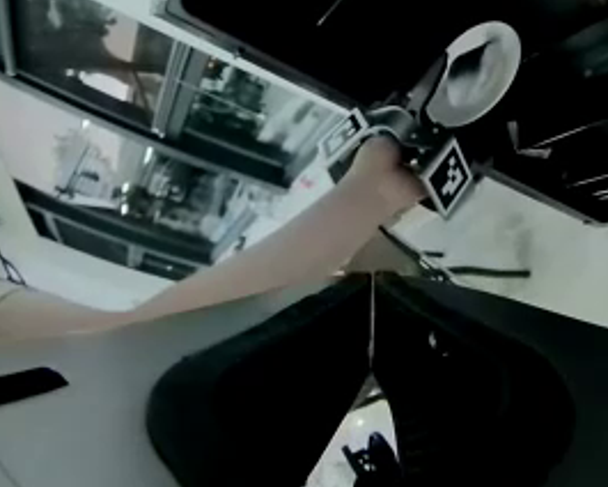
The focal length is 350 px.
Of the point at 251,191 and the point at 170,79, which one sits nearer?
the point at 170,79

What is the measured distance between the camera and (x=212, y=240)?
10.020 feet

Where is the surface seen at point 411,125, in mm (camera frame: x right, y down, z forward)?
(99, -105, 297)

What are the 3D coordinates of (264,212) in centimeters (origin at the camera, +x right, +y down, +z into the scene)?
(-21.9, -16.7, 199.8)

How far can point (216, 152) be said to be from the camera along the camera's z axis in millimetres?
1694

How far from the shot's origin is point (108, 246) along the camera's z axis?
3.33 m

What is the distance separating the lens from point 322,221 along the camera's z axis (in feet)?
0.98

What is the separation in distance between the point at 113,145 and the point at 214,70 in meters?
0.94

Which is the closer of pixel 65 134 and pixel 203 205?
pixel 65 134

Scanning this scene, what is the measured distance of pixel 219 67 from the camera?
1.22 m

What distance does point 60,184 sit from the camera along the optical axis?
2.37m

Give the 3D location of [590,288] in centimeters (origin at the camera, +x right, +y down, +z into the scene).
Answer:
(66.9, 16.4, 70.5)

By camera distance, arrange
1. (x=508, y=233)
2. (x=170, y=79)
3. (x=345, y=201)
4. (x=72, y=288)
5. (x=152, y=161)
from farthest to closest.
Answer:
(x=72, y=288) > (x=152, y=161) > (x=170, y=79) > (x=508, y=233) > (x=345, y=201)

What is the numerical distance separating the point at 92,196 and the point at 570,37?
9.534ft

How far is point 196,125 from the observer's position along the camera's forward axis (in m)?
1.60

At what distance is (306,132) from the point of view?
1589 mm

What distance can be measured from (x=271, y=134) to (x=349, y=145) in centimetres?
141.0

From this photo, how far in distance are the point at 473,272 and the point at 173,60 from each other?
119.9 centimetres

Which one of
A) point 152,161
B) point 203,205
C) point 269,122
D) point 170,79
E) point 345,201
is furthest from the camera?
point 203,205

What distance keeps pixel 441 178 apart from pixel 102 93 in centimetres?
165.8

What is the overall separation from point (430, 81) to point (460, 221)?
947mm

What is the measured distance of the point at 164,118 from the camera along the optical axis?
1.46 meters
